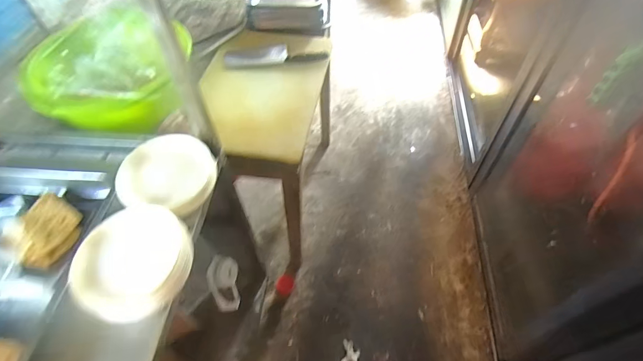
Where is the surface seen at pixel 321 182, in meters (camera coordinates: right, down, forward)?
(0.001, 0.012, 1.665)

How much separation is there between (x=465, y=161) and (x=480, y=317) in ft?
2.408

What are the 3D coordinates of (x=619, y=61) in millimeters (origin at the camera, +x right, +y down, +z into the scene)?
(828, -330, 981)

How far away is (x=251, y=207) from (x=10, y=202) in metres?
0.971

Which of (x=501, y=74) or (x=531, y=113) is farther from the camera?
(x=501, y=74)

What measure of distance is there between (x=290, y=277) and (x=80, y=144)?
85.8cm

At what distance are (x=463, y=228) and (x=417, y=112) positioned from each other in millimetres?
738

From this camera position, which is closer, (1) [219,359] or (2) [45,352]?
(2) [45,352]

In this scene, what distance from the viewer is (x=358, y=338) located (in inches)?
49.96

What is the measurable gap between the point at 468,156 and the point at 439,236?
0.480 meters

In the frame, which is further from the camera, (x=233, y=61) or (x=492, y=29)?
(x=492, y=29)

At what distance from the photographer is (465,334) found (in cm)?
125.8

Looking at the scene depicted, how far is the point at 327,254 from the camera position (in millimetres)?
1465

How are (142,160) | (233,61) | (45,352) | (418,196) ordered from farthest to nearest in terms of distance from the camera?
(418,196) > (233,61) > (142,160) > (45,352)

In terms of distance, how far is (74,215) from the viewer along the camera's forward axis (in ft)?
2.158

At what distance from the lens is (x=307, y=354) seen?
3.997 ft

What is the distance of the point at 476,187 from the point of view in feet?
4.765

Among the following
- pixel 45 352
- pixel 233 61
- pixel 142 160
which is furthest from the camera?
pixel 233 61

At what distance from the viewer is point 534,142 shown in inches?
53.70

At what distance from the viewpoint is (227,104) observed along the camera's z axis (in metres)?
0.929

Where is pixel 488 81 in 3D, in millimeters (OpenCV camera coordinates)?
(983, -585, 2081)

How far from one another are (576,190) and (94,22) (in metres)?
1.587

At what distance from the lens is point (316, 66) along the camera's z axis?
3.401ft
